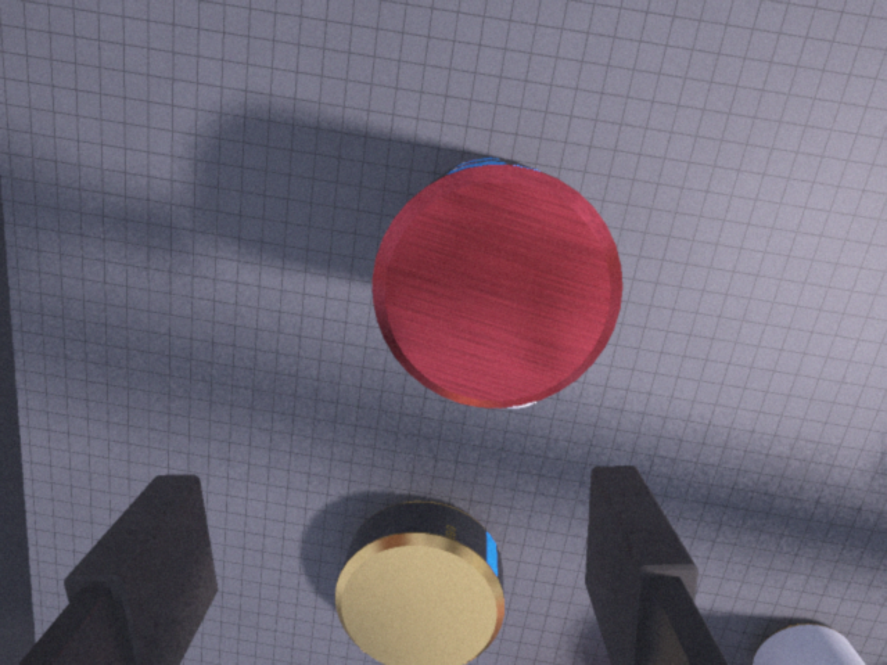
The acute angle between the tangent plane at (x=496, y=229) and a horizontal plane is 0 deg.
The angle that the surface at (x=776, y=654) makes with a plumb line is 0 deg.
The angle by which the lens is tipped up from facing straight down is 18 deg.
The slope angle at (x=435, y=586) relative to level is 0 deg.
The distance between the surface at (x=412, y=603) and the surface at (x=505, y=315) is 20 centimetres.
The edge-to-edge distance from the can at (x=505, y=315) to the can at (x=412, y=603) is 11 centimetres.
